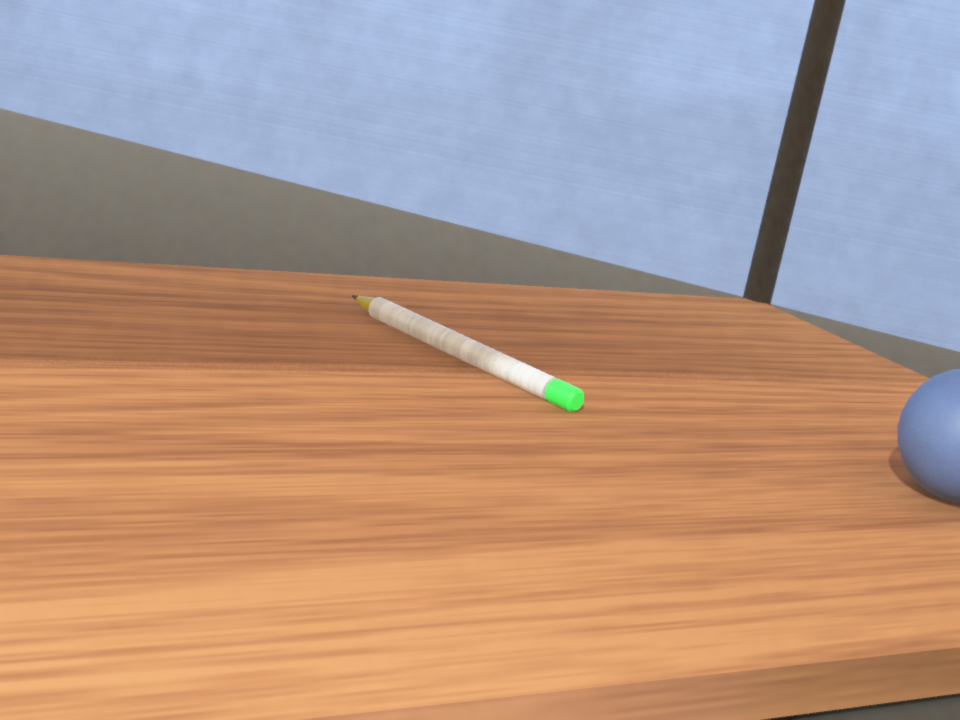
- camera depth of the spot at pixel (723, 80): 2668 millimetres
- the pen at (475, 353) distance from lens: 472 millimetres
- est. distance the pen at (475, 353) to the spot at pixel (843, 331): 297 millimetres
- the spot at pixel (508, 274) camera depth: 692 millimetres
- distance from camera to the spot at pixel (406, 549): 325 millimetres
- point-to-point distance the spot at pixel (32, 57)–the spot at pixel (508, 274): 2295 millimetres
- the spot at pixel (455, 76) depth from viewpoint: 2703 millimetres
